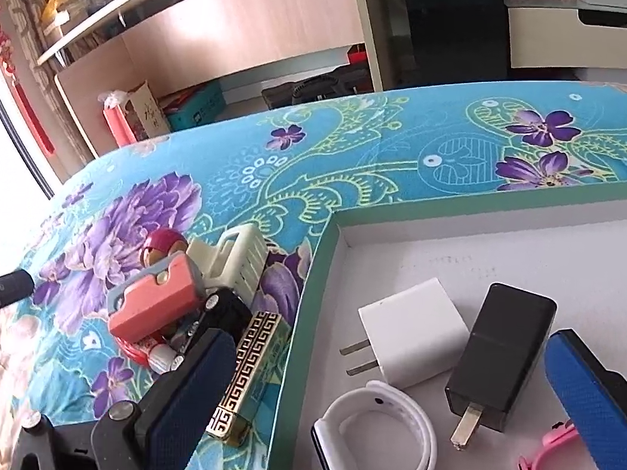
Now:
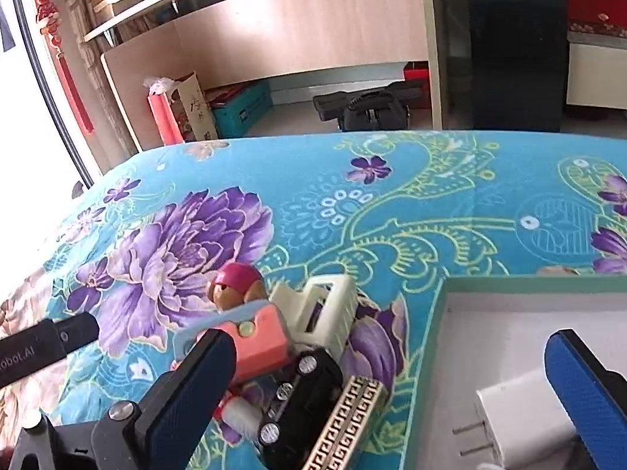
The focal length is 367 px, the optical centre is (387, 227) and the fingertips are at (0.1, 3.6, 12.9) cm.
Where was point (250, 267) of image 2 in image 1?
[175, 232]
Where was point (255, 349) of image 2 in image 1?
[166, 293]
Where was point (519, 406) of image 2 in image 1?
[399, 319]
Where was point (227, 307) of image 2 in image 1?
[151, 264]
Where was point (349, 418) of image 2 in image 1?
[250, 349]
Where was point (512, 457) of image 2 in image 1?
[390, 369]
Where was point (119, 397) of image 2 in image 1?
[74, 368]
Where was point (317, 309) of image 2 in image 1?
[227, 256]
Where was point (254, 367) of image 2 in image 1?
[166, 310]
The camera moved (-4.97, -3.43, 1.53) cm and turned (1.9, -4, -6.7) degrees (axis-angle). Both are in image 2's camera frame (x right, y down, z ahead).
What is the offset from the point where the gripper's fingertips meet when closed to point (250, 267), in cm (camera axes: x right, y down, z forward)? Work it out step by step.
Match in image 1: (175, 232)
Lens distortion: too large to triangulate
Depth by eye: about 23.2 cm
Right of the camera: about -9.2 cm
Down from the camera: about 2.7 cm
From the fingertips = (right, down, depth) - fingertips = (-9.2, 2.7, 23.2) - (0.1, 3.6, 12.9) = (-9.3, -0.9, 10.3) cm
Would the fingertips close on that exact spot? no
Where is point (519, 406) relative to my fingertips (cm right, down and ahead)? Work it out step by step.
Match in image 1: (399, 319)
Lens distortion: too large to triangulate
Depth by eye: about 14.6 cm
Right of the camera: about 6.1 cm
Down from the camera: about 8.2 cm
From the fingertips = (right, down, depth) - fingertips = (6.1, 8.2, 14.6) - (0.1, 3.6, 12.9) = (6.0, 4.6, 1.7) cm
Would the fingertips close on that exact spot? no
